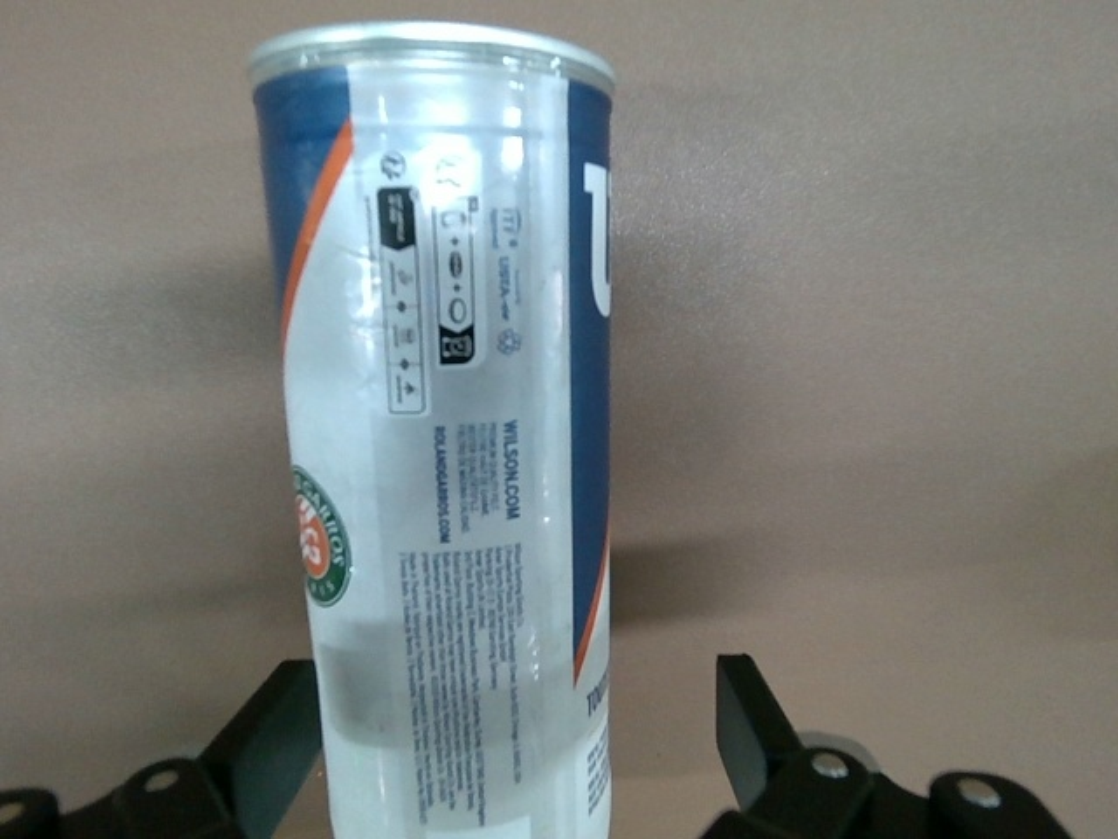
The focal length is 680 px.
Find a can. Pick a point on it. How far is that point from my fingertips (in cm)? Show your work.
Where the fingertips would meet: pixel (518, 668), depth ~ 16.4 cm
Can: pixel (437, 152), depth ~ 11.4 cm
Ahead = object depth - fingertip depth = 11.4 - 16.4 = -5.0 cm
Right of the fingertips ~ -1.0 cm
Down from the fingertips ~ -10.5 cm
Distance = sqrt(ahead**2 + right**2 + down**2) = sqrt((-5.0)**2 + (-1.0)**2 + (-10.5)**2) = 11.7 cm
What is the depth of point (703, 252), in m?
0.190
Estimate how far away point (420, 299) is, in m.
0.120
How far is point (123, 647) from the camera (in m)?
0.215
